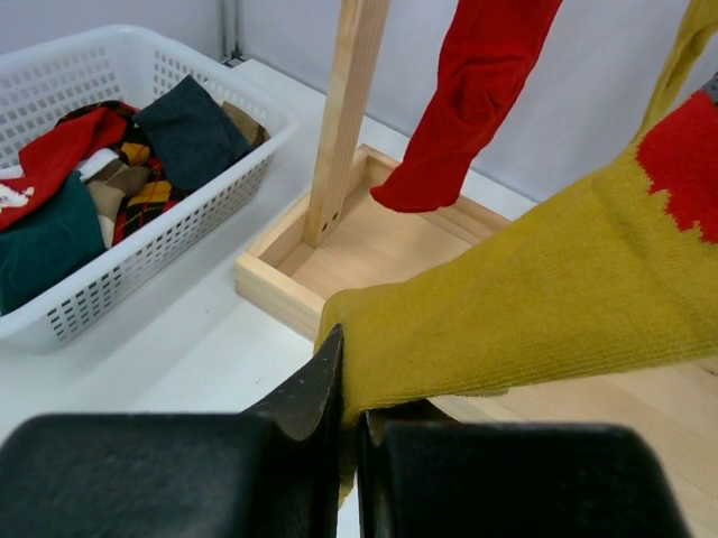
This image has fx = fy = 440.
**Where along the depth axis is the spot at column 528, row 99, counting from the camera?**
56.0 cm

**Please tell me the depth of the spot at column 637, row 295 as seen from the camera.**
6.5 cm

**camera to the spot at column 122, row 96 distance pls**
51.9 cm

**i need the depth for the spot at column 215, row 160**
45.3 cm

